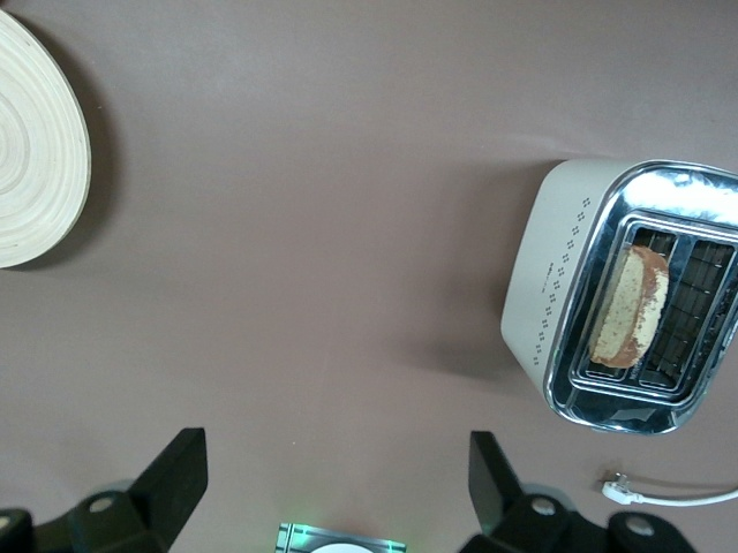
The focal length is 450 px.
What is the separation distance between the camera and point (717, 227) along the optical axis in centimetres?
36.5

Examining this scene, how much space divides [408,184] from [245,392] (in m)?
0.356

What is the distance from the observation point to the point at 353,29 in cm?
49.2

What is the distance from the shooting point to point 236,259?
1.850 ft

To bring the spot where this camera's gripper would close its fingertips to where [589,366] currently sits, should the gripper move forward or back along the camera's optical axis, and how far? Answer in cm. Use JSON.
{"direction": "forward", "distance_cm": 23.9}

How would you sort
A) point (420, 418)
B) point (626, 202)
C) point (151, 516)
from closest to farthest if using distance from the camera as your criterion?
point (151, 516)
point (626, 202)
point (420, 418)

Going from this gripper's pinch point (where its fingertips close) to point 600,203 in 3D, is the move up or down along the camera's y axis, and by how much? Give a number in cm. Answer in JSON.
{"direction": "up", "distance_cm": 12.2}

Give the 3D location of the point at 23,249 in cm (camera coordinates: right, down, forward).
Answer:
(-42.2, -3.5, 53.5)

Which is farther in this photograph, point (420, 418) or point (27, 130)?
point (420, 418)

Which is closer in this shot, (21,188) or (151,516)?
(151,516)

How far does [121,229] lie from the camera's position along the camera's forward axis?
556 mm

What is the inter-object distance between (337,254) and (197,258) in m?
0.177

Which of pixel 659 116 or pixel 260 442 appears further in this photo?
pixel 260 442

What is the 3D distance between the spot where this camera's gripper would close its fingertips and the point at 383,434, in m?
0.495

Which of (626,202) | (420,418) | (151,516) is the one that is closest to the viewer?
(151,516)

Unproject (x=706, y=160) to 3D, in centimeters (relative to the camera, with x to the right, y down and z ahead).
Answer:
(40.0, -14.1, 52.8)

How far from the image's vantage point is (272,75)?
0.505 metres

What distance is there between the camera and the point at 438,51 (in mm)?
497

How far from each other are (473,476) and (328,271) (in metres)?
0.442

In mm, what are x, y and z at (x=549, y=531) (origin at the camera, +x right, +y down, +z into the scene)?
(38, 55, 95)

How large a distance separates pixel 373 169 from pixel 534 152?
192 millimetres

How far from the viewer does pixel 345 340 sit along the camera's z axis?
0.592m

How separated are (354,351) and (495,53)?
39.9 centimetres

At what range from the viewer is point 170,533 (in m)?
0.121

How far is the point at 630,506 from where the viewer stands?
65.3cm

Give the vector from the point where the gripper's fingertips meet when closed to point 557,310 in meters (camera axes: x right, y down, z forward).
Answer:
(0.180, -0.030, 0.242)

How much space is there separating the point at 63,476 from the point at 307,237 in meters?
0.521
